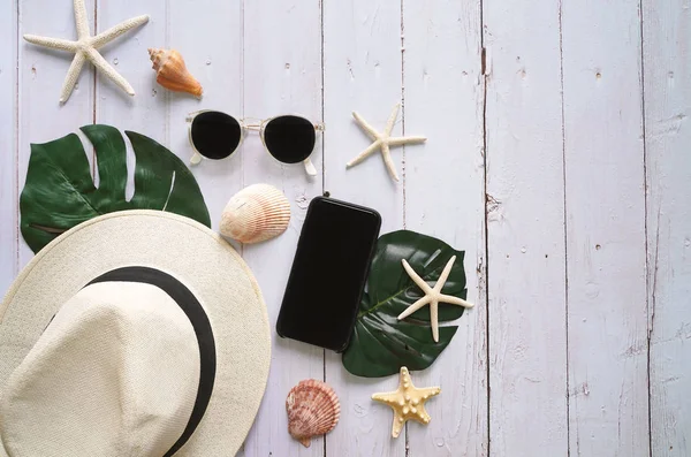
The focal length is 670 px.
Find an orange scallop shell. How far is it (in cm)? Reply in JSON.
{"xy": [311, 410], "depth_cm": 65.5}
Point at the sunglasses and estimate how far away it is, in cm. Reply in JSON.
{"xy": [271, 131], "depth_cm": 65.3}
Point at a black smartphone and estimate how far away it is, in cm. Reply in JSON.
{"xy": [328, 273], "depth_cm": 65.6}
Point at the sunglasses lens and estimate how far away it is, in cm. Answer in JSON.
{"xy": [289, 138], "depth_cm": 65.2}
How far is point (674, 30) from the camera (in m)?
0.695
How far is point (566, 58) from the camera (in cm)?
69.1
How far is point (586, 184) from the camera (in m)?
0.691
